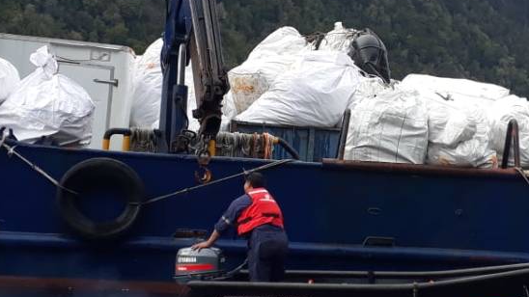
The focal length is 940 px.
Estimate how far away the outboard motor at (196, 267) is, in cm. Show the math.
Edge pixels: (174, 264), (223, 264)
Physical size: about 38.4 cm
Apparent size = 223 - 174 = 49 px
Depth = focal length * physical size / apparent size = 940 * 38.4 / 49 = 736.7 cm
